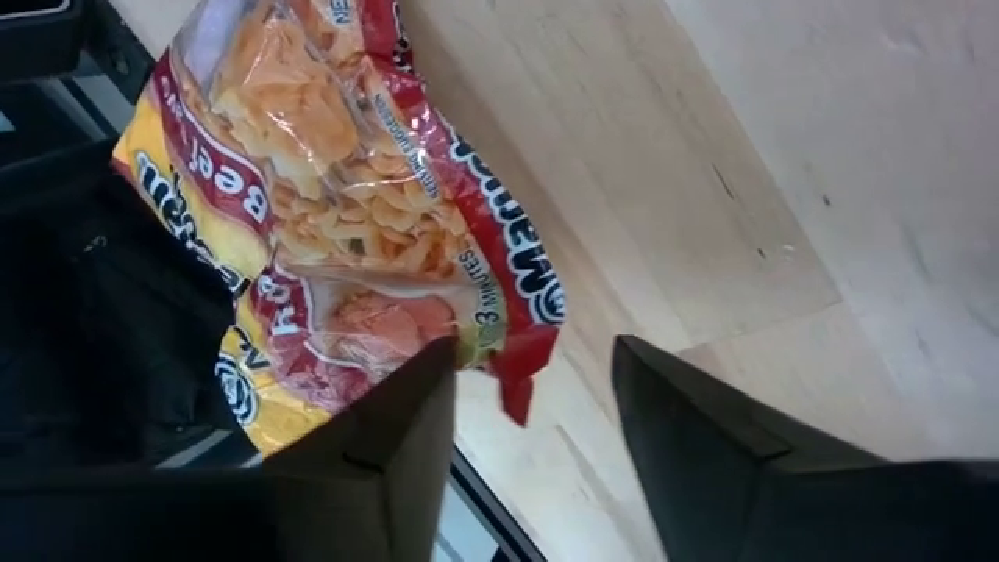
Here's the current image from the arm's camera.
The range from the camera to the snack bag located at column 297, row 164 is 11 cm.
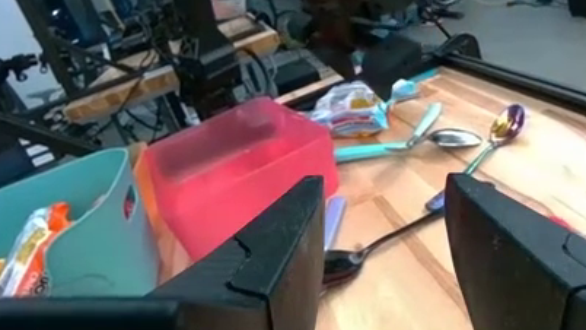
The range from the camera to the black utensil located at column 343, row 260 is 39 cm.
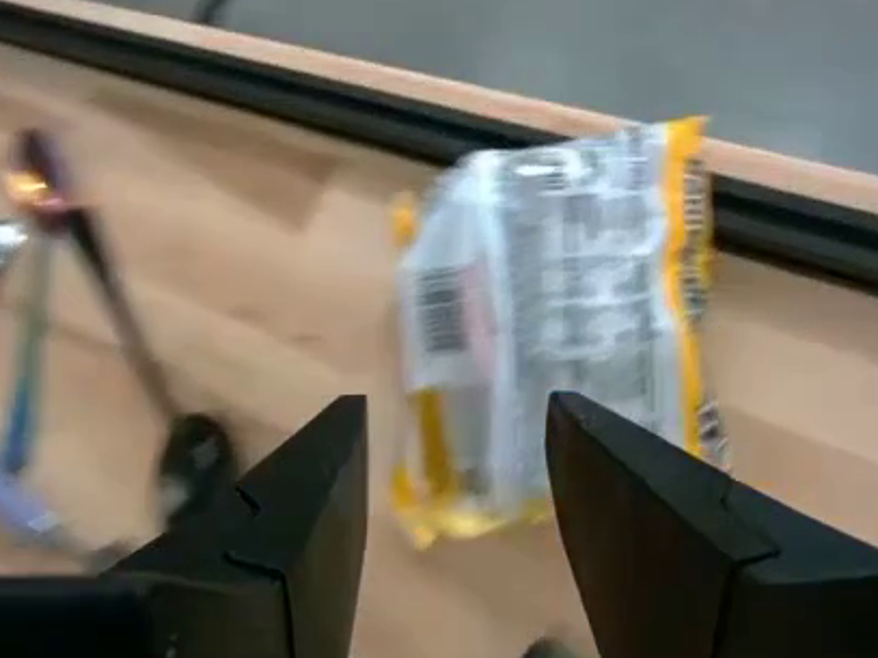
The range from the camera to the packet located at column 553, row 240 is 22 cm.
